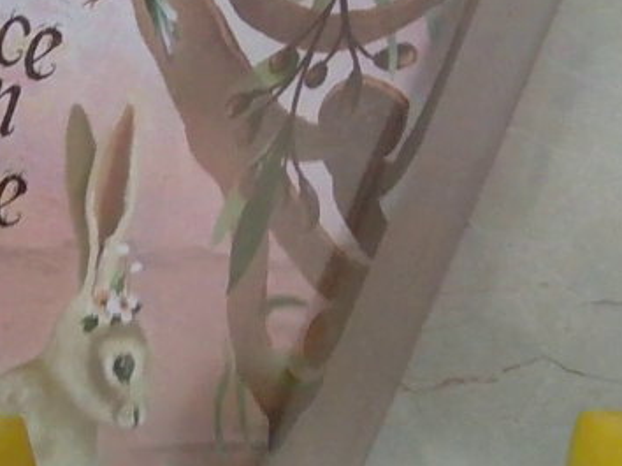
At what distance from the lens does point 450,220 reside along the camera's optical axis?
154 millimetres

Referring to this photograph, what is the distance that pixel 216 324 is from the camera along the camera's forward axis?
0.353ft

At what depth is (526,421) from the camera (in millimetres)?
171

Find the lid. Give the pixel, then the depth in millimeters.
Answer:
(85,118), 120 millimeters

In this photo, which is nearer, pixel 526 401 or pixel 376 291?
pixel 376 291

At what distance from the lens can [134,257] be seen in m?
0.115

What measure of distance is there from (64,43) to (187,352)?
61 millimetres

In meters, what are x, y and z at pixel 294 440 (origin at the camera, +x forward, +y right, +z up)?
(0.113, -0.003, -0.033)

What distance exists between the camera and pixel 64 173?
0.122 meters

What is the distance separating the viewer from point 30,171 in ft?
0.410

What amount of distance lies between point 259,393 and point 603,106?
0.113 m

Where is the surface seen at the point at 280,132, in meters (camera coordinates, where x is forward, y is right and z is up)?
(0.105, -0.005, 0.015)

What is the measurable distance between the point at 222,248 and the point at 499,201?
0.091 m

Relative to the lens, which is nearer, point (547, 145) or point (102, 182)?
point (102, 182)

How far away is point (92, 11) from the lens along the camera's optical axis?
12.1 centimetres

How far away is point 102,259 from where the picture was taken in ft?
0.385

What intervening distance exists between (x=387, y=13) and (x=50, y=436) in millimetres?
90

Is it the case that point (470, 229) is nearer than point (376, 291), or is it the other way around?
point (376, 291)
